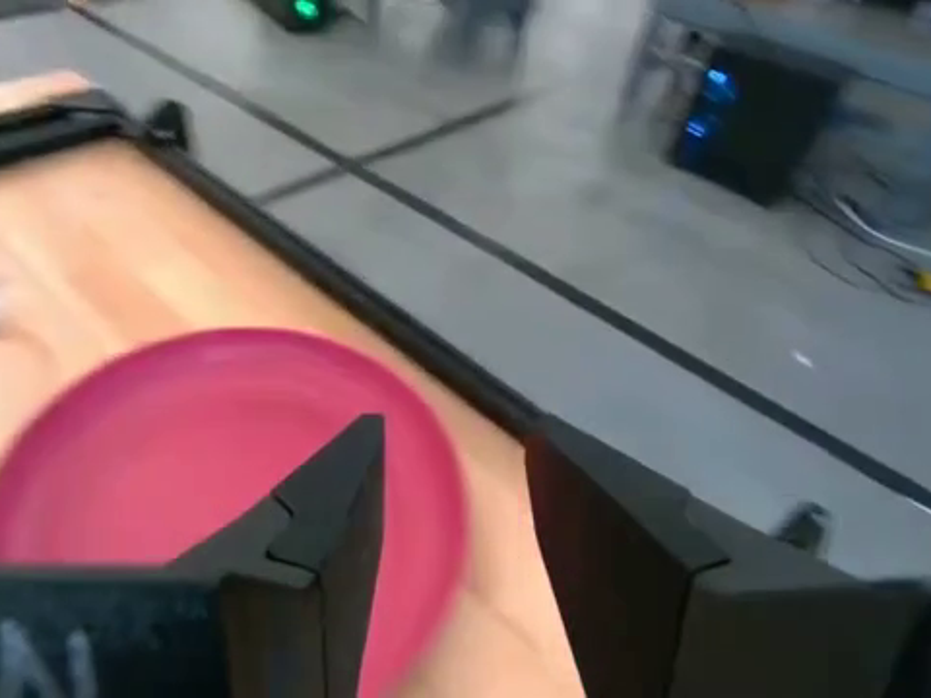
Left/right offset of the plate at (167, 443) with respect to the end effector?

Left 0.155m

If the hand keeps moving straight where it points, how far until the fingertips are level with the plate at (167, 443)?

About 0.258m

